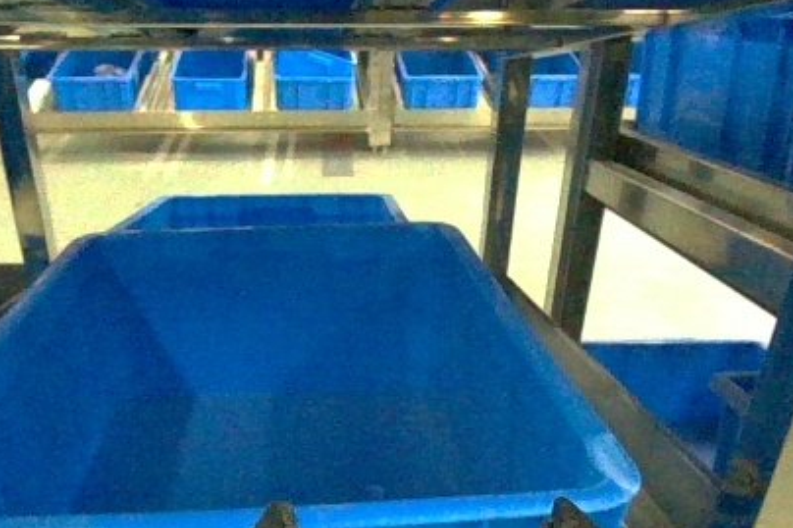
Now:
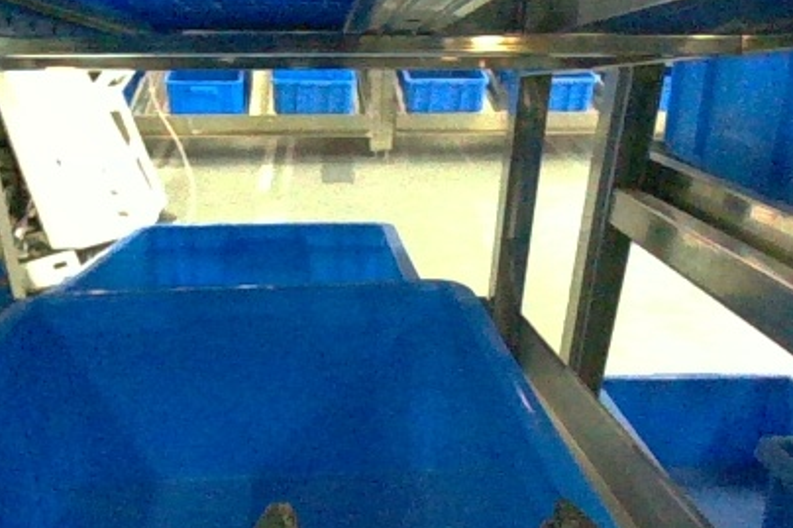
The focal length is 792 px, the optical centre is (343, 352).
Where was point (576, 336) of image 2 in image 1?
[556, 298]
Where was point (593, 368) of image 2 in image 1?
[573, 323]
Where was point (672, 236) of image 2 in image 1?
[643, 199]
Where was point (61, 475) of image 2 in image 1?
[113, 386]
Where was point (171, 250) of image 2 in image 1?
[192, 217]
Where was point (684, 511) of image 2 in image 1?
[637, 416]
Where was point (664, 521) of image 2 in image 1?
[621, 425]
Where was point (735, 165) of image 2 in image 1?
[693, 137]
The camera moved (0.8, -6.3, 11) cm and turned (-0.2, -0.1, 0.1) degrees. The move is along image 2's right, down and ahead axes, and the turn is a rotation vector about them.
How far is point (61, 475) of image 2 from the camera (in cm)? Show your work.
Same point in image 1: (113, 386)
Lens distortion: small
With the camera's turn undone = (113, 386) rotated by (0.2, 0.1, -0.1) degrees = (115, 384)
Parallax in y = 384 - 475 = -91 px
Pixels from centre = 384 - 352 = 32 px
Depth = (focal length · move down - pixels from centre · move ahead) / parallax = (792 · (-6.3) - 32 · 11) / (-91) = (-4989.6 - 352) / (-91) = -5341.6 / (-91) = 58.7 cm
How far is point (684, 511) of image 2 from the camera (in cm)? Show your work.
Same point in image 1: (637, 416)
Lens distortion: small
With the camera's turn undone = (637, 416) rotated by (0.2, 0.1, -0.1) degrees = (639, 413)
Parallax in y = 413 - 511 = -98 px
Pixels from centre = 413 - 352 = 61 px
Depth = (focal length · move down - pixels from centre · move ahead) / parallax = (792 · (-6.3) - 61 · 11) / (-98) = (-4989.6 - 671) / (-98) = -5660.6 / (-98) = 57.8 cm
